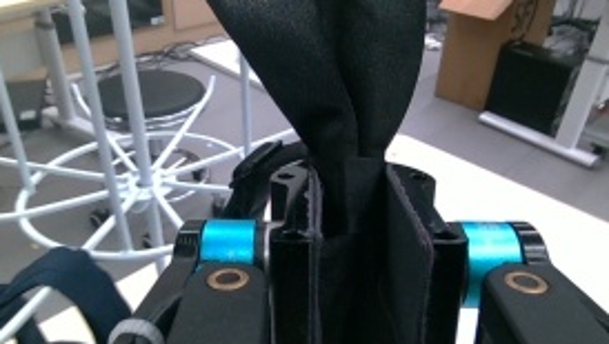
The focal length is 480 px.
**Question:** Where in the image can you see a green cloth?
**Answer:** green cloth not found

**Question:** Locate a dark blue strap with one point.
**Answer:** 76,278

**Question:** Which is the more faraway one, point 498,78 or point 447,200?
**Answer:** point 498,78

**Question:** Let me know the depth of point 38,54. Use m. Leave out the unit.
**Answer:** 1.72

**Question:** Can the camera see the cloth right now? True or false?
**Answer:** true

